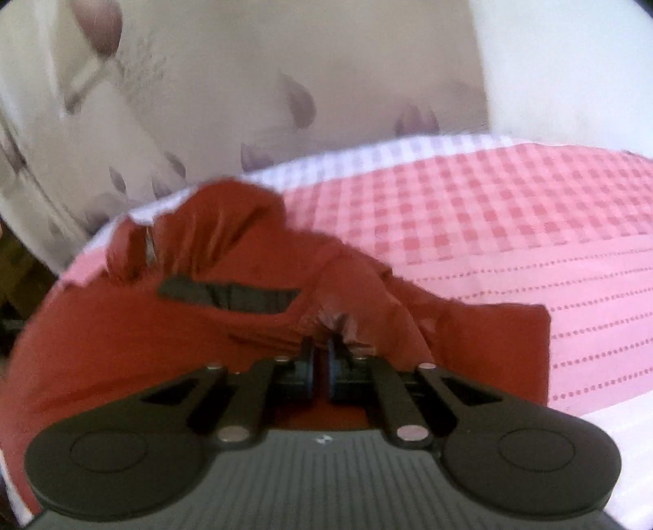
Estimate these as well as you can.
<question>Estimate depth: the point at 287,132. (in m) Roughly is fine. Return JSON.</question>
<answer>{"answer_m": 0.40}</answer>
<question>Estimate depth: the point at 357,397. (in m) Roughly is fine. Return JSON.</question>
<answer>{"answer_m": 0.09}</answer>
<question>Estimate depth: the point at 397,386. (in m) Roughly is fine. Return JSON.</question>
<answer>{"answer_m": 0.08}</answer>
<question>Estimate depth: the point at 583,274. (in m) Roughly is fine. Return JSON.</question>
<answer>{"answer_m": 0.17}</answer>
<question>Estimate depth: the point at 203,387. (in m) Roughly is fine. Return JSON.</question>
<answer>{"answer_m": 0.07}</answer>
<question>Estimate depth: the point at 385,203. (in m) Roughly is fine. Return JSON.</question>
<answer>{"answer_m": 0.31}</answer>
